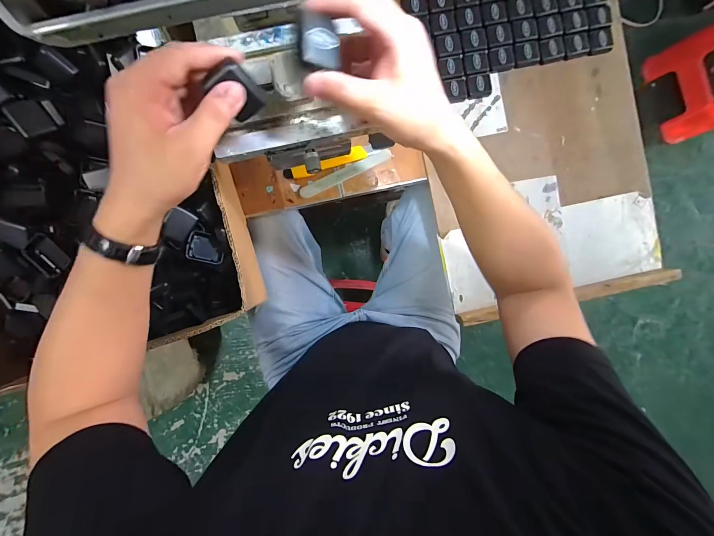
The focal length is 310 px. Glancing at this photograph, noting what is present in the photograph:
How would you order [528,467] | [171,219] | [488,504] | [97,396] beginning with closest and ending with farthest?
1. [488,504]
2. [528,467]
3. [97,396]
4. [171,219]

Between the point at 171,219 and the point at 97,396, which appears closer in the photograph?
the point at 97,396

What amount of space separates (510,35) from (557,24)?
0.278 ft

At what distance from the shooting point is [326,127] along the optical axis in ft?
1.068

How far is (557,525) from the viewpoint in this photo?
0.194 m

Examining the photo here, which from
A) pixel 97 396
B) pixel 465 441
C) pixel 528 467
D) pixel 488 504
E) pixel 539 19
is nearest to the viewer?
pixel 488 504

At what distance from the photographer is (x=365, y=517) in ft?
0.671

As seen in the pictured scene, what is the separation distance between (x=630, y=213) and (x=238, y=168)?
2.372ft

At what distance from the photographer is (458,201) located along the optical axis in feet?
1.136

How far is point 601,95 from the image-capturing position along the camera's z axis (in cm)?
55.3

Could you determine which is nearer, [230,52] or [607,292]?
[230,52]

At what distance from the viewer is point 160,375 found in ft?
3.305

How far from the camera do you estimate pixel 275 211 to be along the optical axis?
0.554 m

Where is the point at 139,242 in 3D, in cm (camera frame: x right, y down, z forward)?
(-19.3, -2.3, 27.1)

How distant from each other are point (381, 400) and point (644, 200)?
0.615 m

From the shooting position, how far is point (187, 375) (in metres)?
1.041

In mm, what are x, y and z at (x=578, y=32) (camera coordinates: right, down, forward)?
(389, -413, 536)

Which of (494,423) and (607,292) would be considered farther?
(607,292)

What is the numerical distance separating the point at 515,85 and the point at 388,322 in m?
0.491

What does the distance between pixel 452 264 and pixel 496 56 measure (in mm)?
372

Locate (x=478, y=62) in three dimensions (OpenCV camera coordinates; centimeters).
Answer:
(21.2, -35.9, 53.4)

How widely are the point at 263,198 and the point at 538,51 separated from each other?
0.550 metres

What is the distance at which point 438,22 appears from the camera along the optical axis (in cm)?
52.9
